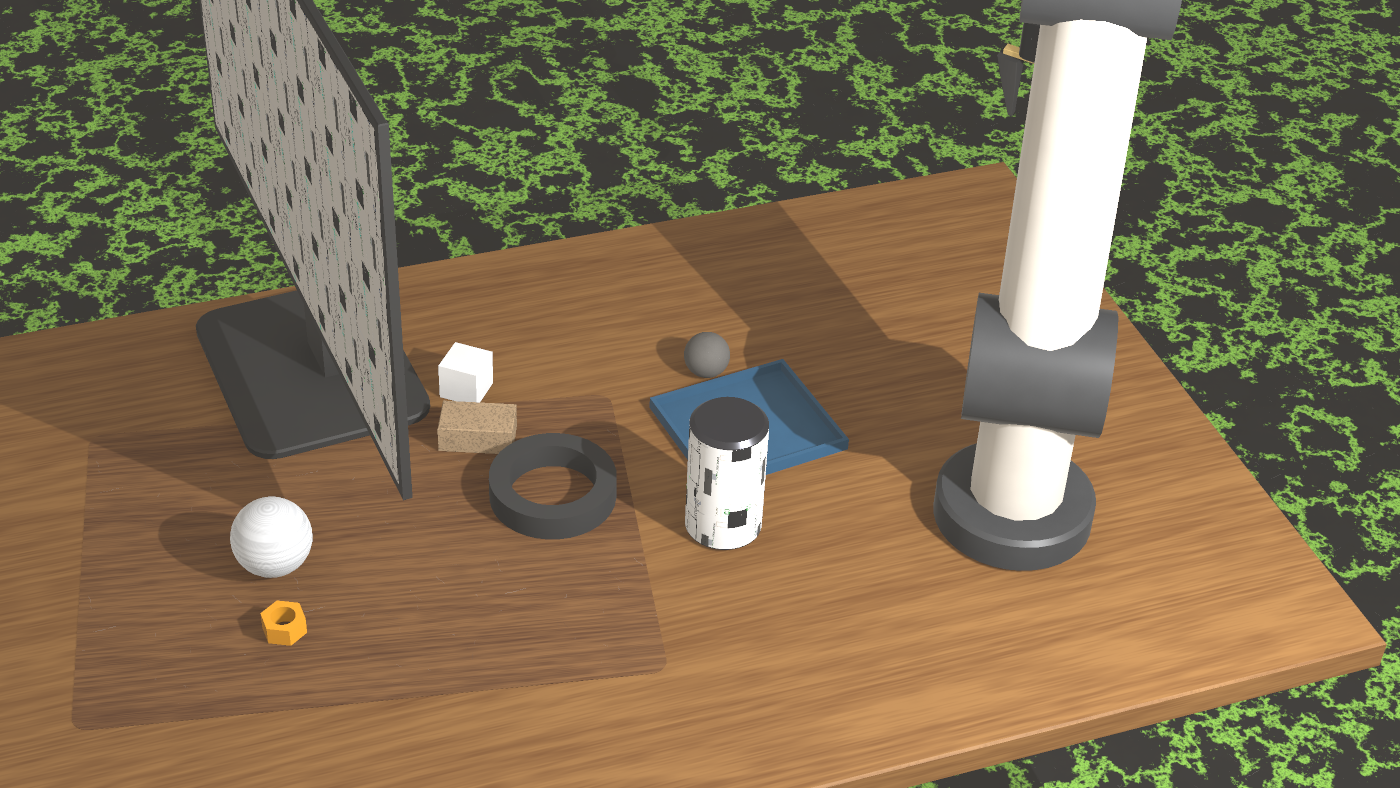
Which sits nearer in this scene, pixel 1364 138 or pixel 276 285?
pixel 276 285

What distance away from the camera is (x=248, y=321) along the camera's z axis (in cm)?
206.5

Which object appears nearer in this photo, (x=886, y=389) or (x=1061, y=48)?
(x=1061, y=48)

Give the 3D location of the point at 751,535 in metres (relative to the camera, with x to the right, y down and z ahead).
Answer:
(0.044, 0.120, 1.865)

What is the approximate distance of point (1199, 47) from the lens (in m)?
4.07

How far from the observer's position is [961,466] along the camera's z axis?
1.91m

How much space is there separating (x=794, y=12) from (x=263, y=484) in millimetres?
2408

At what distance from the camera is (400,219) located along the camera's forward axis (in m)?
3.56

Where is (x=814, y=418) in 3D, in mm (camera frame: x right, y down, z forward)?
(104, 22, 2000)

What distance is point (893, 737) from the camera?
67.55 inches

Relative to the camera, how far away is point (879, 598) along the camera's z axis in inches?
72.11

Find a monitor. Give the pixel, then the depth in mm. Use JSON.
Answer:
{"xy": [321, 236], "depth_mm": 1815}

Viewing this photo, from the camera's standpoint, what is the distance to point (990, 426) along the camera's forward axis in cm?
181.9

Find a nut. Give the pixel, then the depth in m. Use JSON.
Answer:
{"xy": [282, 615], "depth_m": 1.781}

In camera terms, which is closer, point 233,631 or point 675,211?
point 233,631

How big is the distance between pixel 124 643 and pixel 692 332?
2.035 ft

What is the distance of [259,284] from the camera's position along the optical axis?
11.215ft

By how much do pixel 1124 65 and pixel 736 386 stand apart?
536 millimetres

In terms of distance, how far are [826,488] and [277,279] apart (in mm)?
1704
